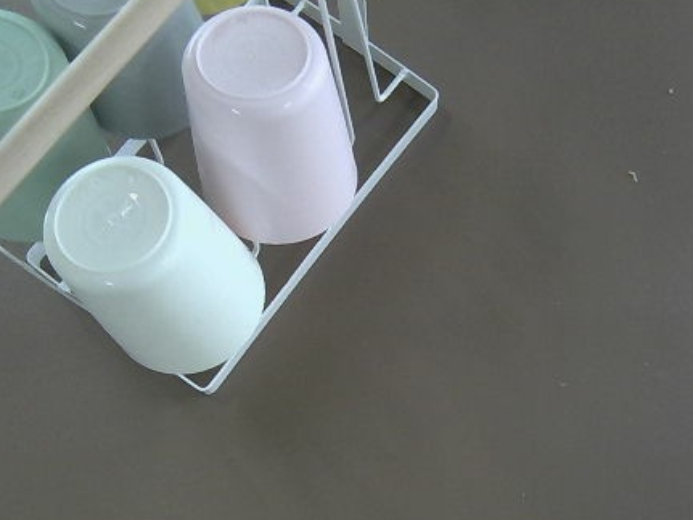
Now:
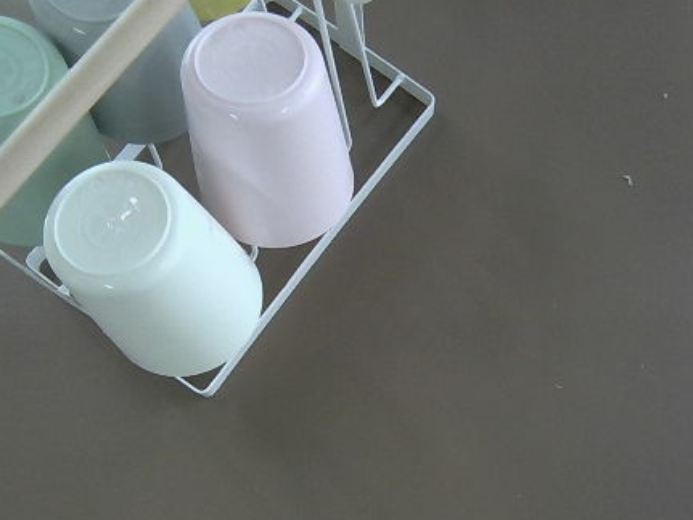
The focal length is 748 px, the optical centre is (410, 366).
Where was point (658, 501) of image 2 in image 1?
[662, 500]
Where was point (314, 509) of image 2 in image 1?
[316, 507]
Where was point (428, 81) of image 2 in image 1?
[432, 76]
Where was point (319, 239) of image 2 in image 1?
[320, 235]
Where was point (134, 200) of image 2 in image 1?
[134, 196]
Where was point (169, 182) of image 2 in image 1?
[170, 178]
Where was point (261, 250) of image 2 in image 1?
[263, 246]
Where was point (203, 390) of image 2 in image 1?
[204, 387]
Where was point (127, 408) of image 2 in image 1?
[128, 405]
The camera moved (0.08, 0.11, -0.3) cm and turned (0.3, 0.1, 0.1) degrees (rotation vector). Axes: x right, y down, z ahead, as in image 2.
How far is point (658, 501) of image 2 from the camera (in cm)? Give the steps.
In image 1: (662, 500)
Lens distortion: small
Without the rotation = (662, 500) rotated by (-0.3, -0.1, -0.1) degrees = (661, 504)
Parallax in x = 661 - 658 = 3 px, too small to triangulate
Estimated depth ~ 43.1 cm
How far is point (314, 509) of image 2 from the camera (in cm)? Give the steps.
In image 1: (316, 507)
Lens distortion: small
Without the rotation = (316, 507) rotated by (-0.3, -0.1, -0.1) degrees = (315, 511)
Parallax in y = 511 - 509 = 2 px, too small to triangulate
Estimated depth ~ 42.3 cm
